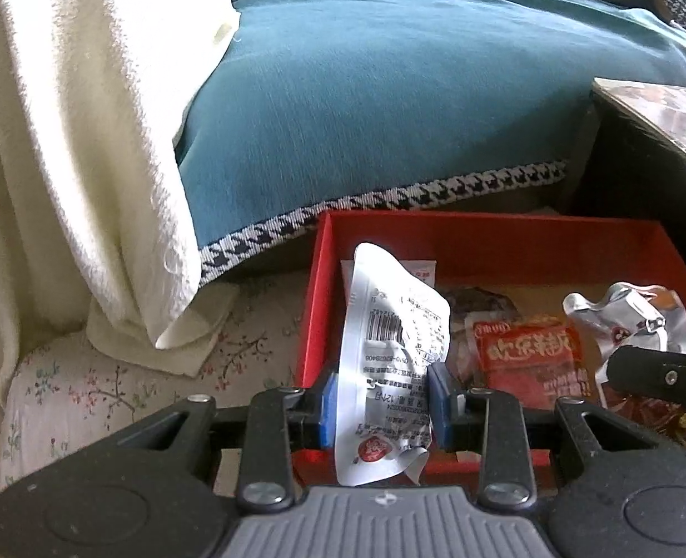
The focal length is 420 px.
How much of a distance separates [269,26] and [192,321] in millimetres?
307

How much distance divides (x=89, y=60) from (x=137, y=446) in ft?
0.677

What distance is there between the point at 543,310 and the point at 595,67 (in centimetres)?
25.0

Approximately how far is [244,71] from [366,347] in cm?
25.0

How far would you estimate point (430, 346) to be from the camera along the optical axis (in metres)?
0.153

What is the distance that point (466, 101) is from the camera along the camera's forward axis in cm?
28.3

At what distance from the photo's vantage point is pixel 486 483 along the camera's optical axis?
0.204 ft

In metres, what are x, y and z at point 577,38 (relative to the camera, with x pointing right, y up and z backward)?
(0.256, 0.272, -0.354)

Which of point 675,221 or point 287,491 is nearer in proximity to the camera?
point 287,491

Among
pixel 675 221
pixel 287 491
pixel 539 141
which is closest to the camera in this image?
pixel 287 491

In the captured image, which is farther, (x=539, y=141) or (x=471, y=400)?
(x=539, y=141)

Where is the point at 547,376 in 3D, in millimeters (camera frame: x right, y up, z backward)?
(126, -61, -231)

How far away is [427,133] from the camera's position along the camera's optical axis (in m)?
0.283

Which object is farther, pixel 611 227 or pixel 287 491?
pixel 611 227

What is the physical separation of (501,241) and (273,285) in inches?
7.36

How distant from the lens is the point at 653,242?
0.899 feet

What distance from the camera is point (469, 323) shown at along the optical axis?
284mm

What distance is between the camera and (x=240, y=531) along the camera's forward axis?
0.053 metres

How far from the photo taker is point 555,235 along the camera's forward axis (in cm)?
28.8

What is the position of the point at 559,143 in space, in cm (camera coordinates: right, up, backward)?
(19.7, 12.6, -33.1)

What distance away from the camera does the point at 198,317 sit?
1.002 ft

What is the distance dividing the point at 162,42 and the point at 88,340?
0.797ft

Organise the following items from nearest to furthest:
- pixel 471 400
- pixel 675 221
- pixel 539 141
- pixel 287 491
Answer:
pixel 287 491
pixel 471 400
pixel 675 221
pixel 539 141
